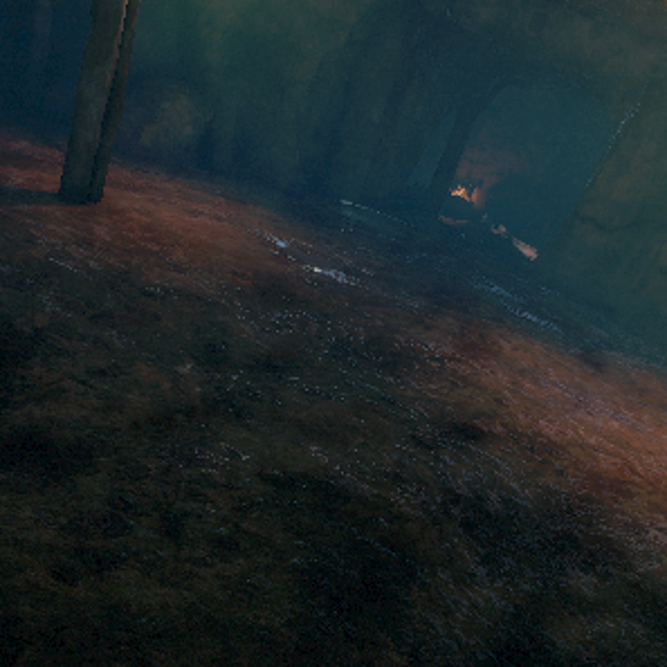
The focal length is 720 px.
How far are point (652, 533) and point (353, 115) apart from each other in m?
14.5

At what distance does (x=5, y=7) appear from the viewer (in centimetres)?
1353

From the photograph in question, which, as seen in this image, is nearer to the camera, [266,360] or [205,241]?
[266,360]

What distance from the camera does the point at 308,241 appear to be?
11.7m

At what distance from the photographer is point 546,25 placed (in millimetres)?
16463

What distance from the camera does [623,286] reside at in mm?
16150

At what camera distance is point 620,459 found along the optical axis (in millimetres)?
7090

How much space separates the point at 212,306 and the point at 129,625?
4.43 meters

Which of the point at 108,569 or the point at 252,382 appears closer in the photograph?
the point at 108,569

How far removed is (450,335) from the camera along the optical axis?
29.6 feet

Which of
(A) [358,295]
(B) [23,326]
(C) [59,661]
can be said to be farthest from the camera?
(A) [358,295]

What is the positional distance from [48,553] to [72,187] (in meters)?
6.87

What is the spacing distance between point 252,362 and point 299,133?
1321cm

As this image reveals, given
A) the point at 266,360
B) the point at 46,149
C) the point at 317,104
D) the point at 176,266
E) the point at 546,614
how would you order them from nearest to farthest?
the point at 546,614, the point at 266,360, the point at 176,266, the point at 46,149, the point at 317,104

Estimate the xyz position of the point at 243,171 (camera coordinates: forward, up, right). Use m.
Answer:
(16.35, 3.36, -1.97)

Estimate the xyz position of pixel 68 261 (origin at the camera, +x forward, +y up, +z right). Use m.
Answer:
(6.75, 0.61, -2.44)

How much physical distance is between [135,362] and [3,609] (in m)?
2.88

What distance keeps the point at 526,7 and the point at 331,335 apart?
38.9ft

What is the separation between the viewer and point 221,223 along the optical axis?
33.9ft

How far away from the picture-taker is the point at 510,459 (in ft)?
20.2

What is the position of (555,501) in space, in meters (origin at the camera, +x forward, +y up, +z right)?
(5.68, -1.38, 1.79)

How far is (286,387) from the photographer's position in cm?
578

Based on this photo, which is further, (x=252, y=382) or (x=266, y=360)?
(x=266, y=360)
